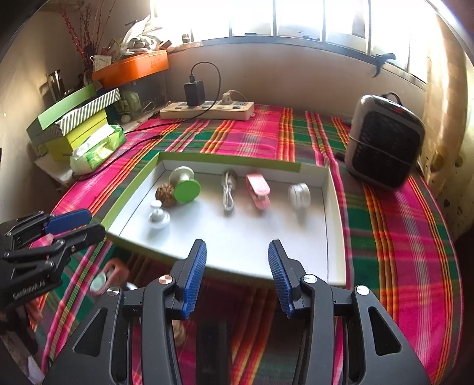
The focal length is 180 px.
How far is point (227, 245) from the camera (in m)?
0.181
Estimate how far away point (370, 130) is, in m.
0.185
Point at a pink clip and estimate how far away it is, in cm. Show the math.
Pixel: (259, 190)
Endpoints: (251, 174), (267, 207)
Apparent size = sqrt((267 - 251)**2 + (207 - 174)**2) = 37 px
Actual size ~ 4.4 cm
Distance = focal length * actual size / apparent size = 180 * 4.4 / 37 = 21.4 cm
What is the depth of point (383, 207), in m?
0.200
